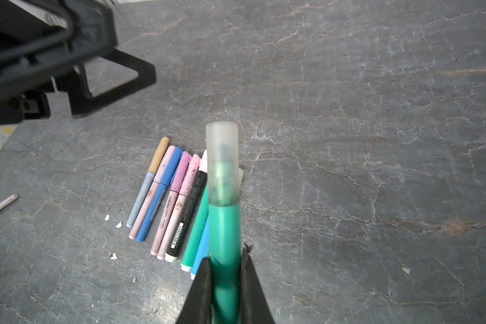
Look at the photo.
[INFO] the translucent grey pen cap breadth: 1.4 cm.
[INFO] viewer distance to the blue marker seen at (176, 157): 28.9 cm.
[INFO] the translucent grey pen cap camera distance: 8.5 cm.
